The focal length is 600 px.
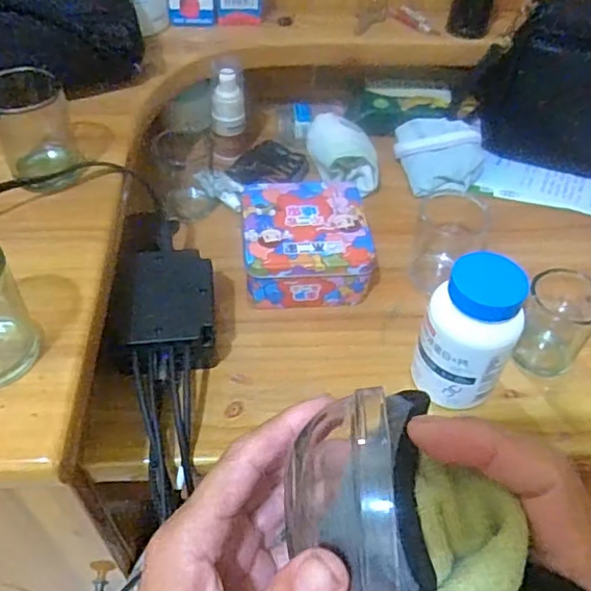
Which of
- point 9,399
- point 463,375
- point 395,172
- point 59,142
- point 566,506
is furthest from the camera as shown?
point 395,172

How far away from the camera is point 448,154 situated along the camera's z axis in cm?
58.3

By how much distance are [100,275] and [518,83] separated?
442mm

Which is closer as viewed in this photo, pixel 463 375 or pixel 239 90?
pixel 463 375

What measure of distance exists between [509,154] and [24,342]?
50.3 centimetres

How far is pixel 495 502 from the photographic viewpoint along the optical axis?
0.195 metres

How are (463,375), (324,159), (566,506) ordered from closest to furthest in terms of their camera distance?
(566,506)
(463,375)
(324,159)

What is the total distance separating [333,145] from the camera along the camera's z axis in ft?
1.821

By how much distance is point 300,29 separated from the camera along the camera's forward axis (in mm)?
596

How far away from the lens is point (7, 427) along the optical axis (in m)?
0.307

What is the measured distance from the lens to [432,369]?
410mm

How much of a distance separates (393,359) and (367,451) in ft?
0.827

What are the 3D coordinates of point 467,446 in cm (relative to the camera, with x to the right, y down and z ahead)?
(5.4, 4.7, 18.8)

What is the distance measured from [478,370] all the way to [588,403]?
0.106m

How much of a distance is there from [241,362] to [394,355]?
11.7cm

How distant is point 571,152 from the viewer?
0.597 metres

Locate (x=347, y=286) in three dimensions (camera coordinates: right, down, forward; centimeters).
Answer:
(4.1, -0.7, 47.6)

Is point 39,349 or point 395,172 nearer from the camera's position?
point 39,349

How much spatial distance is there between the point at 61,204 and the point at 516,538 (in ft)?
1.165

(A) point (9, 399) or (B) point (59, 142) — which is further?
(B) point (59, 142)

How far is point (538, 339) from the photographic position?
1.521 feet

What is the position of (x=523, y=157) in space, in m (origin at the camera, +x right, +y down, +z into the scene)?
(0.236, -0.142, 0.619)

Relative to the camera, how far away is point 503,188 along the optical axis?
0.599m
